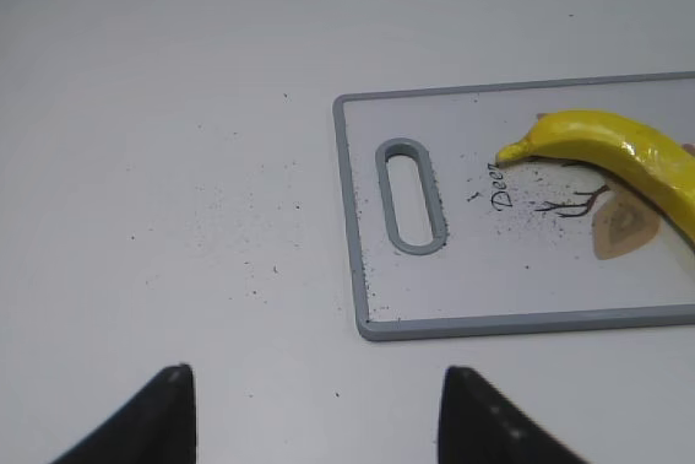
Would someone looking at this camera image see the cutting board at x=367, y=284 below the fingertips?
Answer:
No.
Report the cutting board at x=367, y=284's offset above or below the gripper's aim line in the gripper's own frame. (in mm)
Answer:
Down 84 mm.
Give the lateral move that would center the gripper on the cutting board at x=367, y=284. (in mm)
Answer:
Right 36 mm.
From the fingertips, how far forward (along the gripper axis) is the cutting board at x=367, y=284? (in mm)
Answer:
258 mm.
